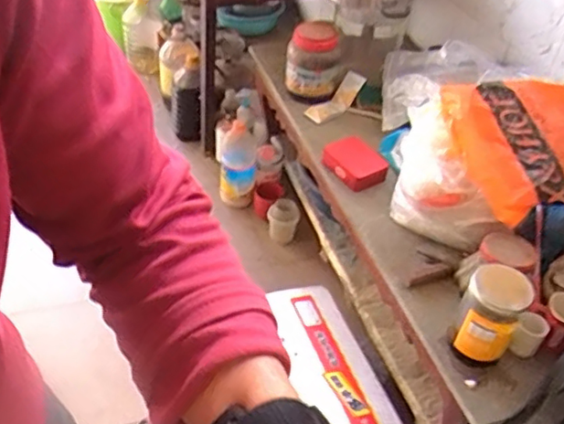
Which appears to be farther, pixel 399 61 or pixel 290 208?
pixel 290 208

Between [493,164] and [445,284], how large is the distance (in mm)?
246

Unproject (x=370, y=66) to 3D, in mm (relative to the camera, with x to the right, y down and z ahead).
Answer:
(254, -419, 1683)

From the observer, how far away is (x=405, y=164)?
1260 mm

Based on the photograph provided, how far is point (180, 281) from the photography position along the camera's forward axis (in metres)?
0.337

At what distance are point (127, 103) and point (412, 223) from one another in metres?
0.973

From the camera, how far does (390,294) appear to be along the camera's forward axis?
120.0cm

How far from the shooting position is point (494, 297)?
938mm

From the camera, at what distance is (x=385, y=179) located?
1.361 m

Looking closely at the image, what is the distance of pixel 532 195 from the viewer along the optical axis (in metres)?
1.026

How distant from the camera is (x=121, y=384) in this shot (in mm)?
1514

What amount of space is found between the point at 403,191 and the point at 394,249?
12.3 centimetres

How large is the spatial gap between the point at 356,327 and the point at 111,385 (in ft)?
2.138

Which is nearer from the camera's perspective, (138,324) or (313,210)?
(138,324)

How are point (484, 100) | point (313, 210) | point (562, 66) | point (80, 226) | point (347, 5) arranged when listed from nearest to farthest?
point (80, 226) < point (484, 100) < point (562, 66) < point (347, 5) < point (313, 210)

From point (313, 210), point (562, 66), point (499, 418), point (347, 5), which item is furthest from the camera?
point (313, 210)

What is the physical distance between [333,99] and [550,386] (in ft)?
3.078

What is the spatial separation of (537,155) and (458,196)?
0.500 feet

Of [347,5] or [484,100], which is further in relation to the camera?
[347,5]

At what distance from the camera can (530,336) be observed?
1016 millimetres

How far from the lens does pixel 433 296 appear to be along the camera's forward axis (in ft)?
3.761

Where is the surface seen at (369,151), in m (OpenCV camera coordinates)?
(0.210, -0.146, 1.414)

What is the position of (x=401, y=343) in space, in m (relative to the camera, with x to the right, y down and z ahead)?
(0.280, 0.308, 1.391)
